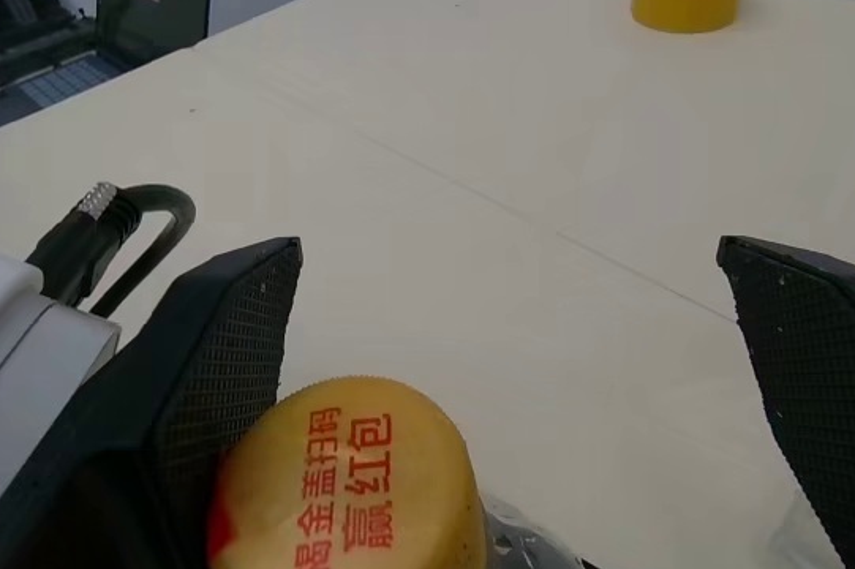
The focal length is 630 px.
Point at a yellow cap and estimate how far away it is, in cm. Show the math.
Location: (345, 482)
Opposite edges: (218, 476), (474, 476)
Size in pixels = 474 − 218 = 256 px
Actual size ≈ 2.8 cm
Depth = focal length × actual size / size in pixels = 630 × 2.8 / 256 = 6.9 cm
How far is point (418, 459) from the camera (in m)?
0.07
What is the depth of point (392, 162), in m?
0.41
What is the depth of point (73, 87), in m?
0.84
